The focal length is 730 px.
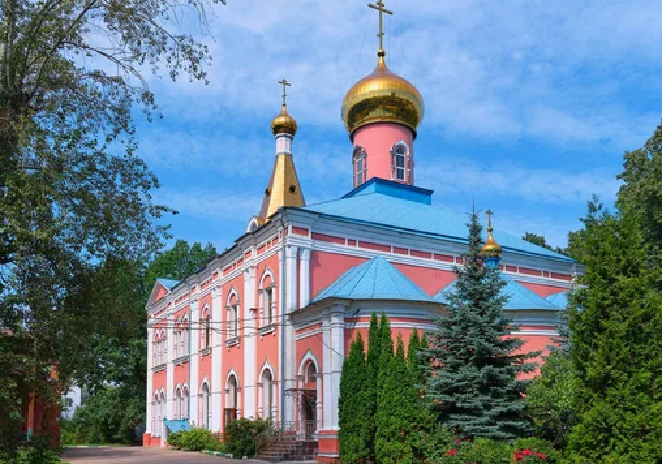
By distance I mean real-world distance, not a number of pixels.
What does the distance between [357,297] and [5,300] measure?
910cm

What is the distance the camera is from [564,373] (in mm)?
14521

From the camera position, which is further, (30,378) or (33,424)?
(33,424)

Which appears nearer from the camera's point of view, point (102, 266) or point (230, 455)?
point (102, 266)

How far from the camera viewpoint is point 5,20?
12.5m

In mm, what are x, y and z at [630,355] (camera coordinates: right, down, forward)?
(4072, 1677, 9909)

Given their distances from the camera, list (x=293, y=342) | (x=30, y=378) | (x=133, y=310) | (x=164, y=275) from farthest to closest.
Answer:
(x=164, y=275) > (x=293, y=342) > (x=133, y=310) > (x=30, y=378)

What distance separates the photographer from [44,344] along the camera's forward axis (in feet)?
42.3

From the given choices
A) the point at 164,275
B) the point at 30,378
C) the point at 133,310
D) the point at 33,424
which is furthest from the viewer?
the point at 164,275

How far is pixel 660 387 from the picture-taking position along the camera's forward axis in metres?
9.87

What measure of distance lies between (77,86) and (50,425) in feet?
21.5

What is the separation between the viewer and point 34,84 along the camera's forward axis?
13.6 m

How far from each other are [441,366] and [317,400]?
5306 mm

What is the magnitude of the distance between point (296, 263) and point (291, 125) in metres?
10.2

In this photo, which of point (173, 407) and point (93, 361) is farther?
point (173, 407)

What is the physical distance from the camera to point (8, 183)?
38.8 ft

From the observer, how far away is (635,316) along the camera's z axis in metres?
9.88

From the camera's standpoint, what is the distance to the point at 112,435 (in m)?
38.1

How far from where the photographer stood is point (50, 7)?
513 inches

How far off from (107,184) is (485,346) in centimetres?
782

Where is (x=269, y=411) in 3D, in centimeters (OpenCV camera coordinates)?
(-176, 512, 2105)

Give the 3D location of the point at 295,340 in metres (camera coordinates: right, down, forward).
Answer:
(-1.00, 3.06, 20.67)

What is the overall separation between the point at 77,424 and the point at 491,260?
2651cm
